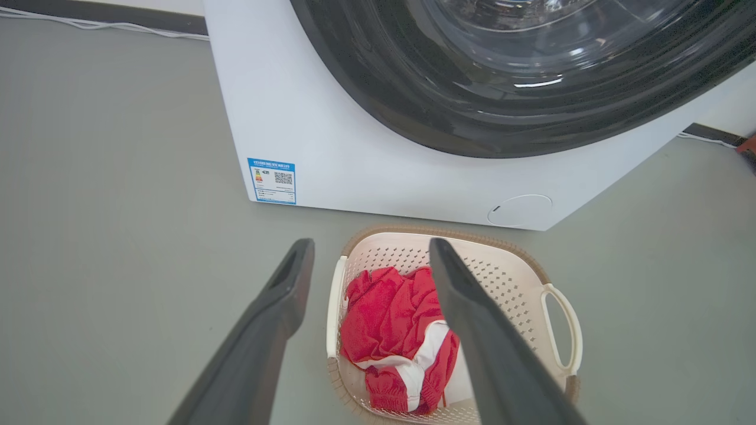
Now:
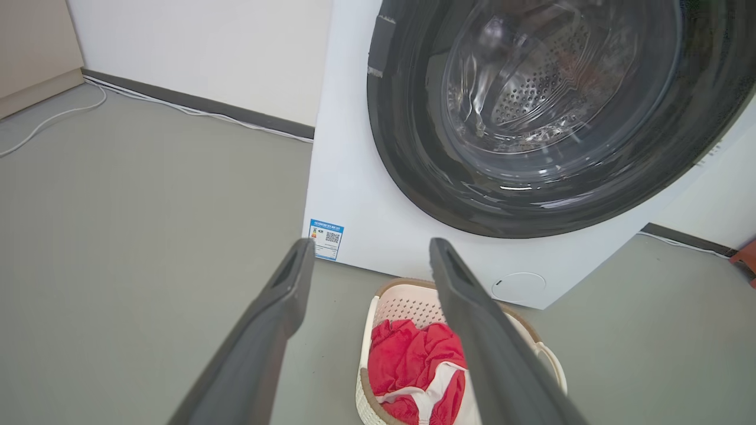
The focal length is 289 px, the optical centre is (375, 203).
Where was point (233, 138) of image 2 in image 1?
[146, 54]
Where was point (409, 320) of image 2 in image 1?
[391, 267]
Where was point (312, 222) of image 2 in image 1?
[250, 161]
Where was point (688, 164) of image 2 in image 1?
out of view
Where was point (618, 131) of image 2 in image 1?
out of view
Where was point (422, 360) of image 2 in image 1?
[409, 317]
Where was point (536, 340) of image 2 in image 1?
[544, 281]
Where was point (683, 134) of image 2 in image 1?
out of view
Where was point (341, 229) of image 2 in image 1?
[292, 166]
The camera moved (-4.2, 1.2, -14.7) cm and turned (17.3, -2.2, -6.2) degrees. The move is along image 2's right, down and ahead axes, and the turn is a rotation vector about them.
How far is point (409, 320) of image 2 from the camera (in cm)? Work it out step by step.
Match in image 1: (391, 267)
Lens distortion: small
With the camera's turn undone = (391, 267) rotated by (-17.3, 2.2, 6.2) degrees = (392, 371)
Disparity in y = 371 - 320 = 51 px
Pixels from centre = 371 - 203 = 168 px
Depth = (focal length · move down - pixels from centre · move ahead) / disparity = (289 · 1.2 - 168 · (-14.7)) / 51 = (346.8 - (-2469.6)) / 51 = 2816.4 / 51 = 55.2 cm
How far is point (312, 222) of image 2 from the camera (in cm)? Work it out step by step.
Match in image 1: (250, 161)
Lens distortion: small
With the camera's turn undone = (250, 161) rotated by (-17.3, 2.2, 6.2) degrees = (264, 236)
Disparity in x = 264 - 312 = -48 px
Pixels from centre = 264 - 375 = -111 px
Depth = (focal length · move right - pixels from centre · move ahead) / disparity = (289 · (-4.2) - (-111) · (-14.7)) / (-48) = (-1213.8 - 1631.7) / (-48) = -2845.5 / (-48) = 59.3 cm
